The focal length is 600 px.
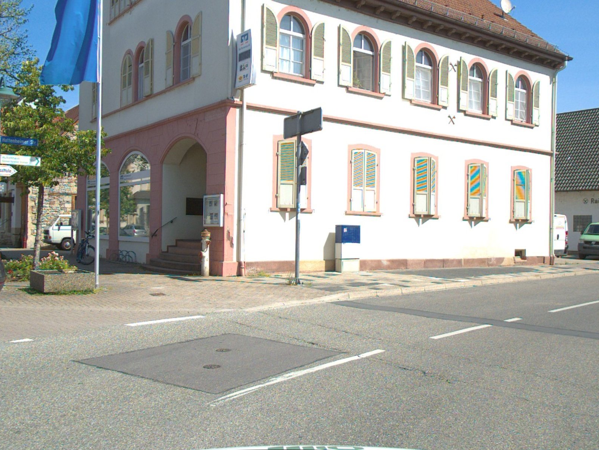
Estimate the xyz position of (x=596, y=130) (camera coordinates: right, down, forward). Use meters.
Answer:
(20.51, -6.23, 42.24)

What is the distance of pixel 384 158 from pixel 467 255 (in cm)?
539

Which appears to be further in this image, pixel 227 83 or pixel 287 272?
pixel 287 272

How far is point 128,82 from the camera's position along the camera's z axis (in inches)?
876

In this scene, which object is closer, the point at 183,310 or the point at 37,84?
the point at 183,310

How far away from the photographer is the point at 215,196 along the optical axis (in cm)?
1668

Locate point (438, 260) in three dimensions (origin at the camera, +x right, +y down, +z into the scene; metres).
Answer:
(4.94, 1.19, 21.61)

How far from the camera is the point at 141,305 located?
11320 mm

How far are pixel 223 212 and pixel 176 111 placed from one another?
4.38 metres

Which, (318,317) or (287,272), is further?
(287,272)

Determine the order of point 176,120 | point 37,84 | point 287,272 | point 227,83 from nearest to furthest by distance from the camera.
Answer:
point 37,84 < point 227,83 < point 287,272 < point 176,120

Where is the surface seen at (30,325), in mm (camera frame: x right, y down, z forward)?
(-4067, 1441, 9036)

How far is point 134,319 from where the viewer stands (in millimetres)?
9877

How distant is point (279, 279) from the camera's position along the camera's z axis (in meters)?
16.2

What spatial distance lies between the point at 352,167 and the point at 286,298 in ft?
24.4

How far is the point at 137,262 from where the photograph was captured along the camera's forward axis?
2156 centimetres

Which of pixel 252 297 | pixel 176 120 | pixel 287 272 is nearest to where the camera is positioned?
pixel 252 297

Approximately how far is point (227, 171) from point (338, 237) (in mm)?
4099

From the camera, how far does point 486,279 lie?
18245mm

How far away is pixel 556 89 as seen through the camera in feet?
84.7

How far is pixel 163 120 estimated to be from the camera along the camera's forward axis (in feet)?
64.8

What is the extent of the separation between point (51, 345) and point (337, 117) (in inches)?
508

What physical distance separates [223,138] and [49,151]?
14.8 ft
